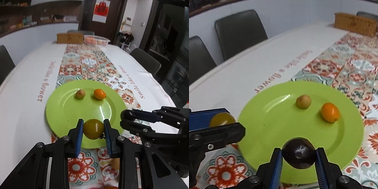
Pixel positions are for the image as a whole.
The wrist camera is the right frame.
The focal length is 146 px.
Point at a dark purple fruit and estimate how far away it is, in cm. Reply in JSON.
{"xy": [299, 156], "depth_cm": 10.8}
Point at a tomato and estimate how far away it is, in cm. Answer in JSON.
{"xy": [222, 119], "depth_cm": 13.1}
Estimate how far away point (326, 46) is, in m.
0.527
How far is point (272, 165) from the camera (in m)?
0.093
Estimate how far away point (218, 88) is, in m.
0.358
